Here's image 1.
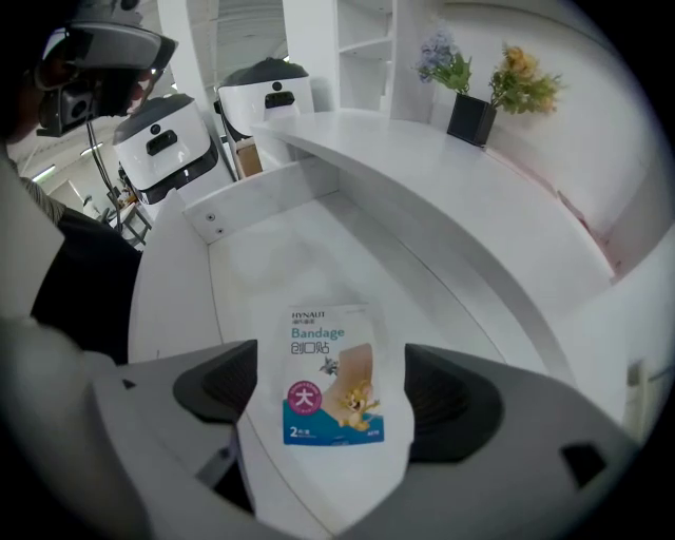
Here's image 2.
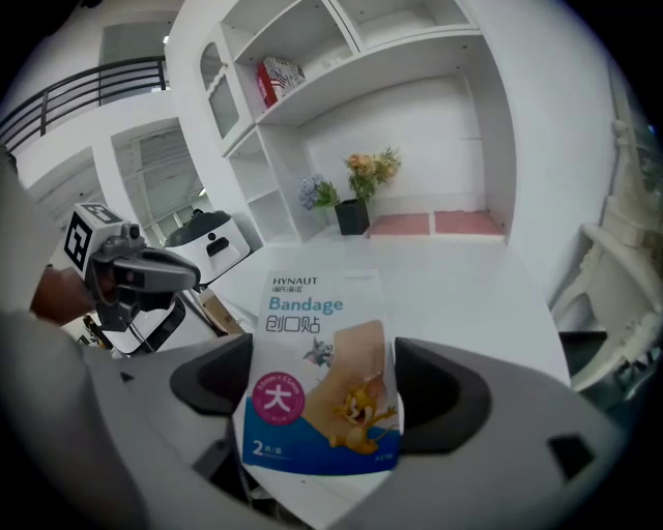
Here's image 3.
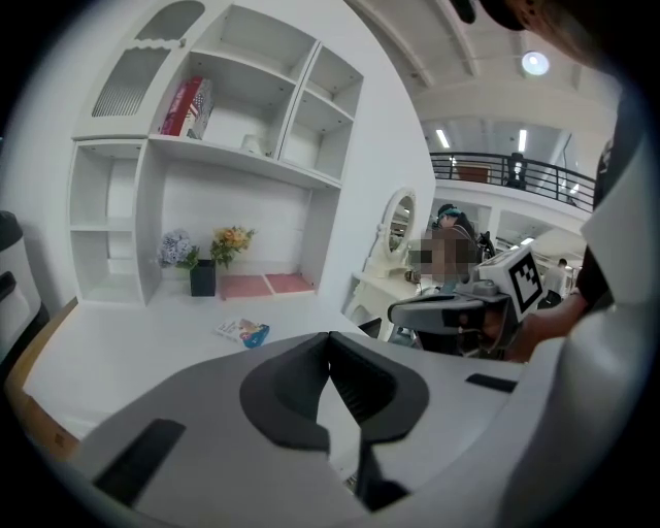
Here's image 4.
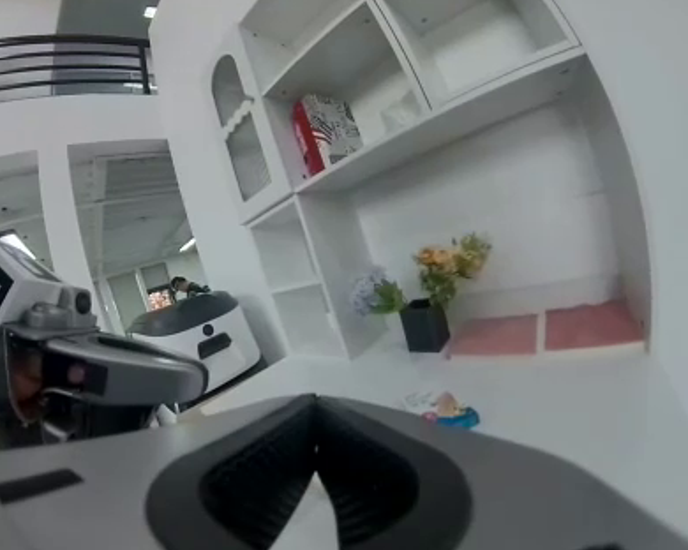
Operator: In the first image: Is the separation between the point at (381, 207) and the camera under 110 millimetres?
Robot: No
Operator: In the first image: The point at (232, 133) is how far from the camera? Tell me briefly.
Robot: Roughly 658 millimetres from the viewpoint.
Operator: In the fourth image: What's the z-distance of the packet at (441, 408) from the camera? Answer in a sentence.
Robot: Its depth is about 425 millimetres.
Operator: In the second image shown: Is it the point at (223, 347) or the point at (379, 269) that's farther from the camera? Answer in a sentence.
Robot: The point at (379, 269) is further.
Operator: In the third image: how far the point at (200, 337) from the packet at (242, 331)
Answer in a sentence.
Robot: It's about 119 millimetres.
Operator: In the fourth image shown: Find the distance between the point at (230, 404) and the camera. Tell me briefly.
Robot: 666 millimetres, roughly.
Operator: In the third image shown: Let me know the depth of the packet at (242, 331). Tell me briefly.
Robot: Approximately 390 millimetres.
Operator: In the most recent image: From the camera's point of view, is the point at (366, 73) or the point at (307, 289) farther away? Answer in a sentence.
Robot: It's the point at (307, 289).
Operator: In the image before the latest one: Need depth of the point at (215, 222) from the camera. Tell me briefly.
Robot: 580 millimetres, roughly.
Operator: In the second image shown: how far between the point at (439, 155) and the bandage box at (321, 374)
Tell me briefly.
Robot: Somewhere around 674 millimetres.
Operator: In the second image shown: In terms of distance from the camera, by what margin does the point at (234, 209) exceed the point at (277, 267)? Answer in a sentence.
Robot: My estimate is 673 millimetres.
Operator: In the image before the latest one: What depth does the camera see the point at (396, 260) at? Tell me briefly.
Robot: Around 1573 millimetres.
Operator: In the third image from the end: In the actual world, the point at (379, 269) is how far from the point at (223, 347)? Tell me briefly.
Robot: ~341 millimetres
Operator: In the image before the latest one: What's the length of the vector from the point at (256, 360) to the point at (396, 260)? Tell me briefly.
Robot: About 1690 millimetres, straight-line.
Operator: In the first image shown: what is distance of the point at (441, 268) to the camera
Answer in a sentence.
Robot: It's roughly 189 millimetres from the lens.
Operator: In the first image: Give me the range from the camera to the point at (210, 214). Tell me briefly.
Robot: 223 millimetres from the camera.
